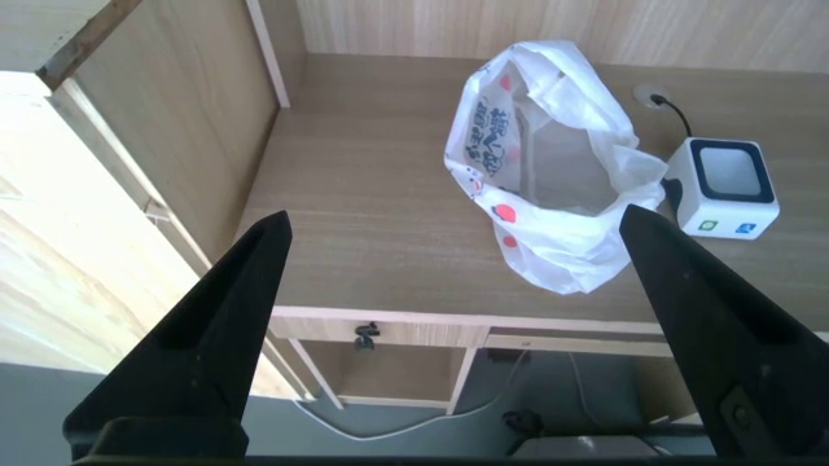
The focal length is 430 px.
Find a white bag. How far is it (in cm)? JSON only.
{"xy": [545, 163], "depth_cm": 59.6}
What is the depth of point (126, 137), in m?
0.365
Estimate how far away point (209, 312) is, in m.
0.088
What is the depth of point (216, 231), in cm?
52.3
